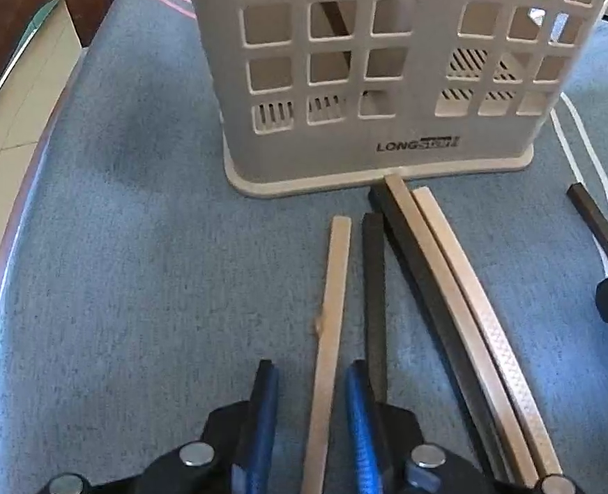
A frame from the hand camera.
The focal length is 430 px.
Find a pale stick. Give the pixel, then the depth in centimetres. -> [332, 310], 13.4 cm
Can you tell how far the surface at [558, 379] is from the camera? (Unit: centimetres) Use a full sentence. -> The camera sees the surface at [558, 379] at a depth of 12.3 cm.
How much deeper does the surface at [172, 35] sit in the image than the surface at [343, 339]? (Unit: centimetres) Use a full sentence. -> The depth offset of the surface at [172, 35] relative to the surface at [343, 339] is 6.3 cm.
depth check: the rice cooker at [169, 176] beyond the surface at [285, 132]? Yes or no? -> I can't answer that: there isn't a rice cooker in the photo.
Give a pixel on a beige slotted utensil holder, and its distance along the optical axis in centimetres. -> [384, 10], 10.4 cm
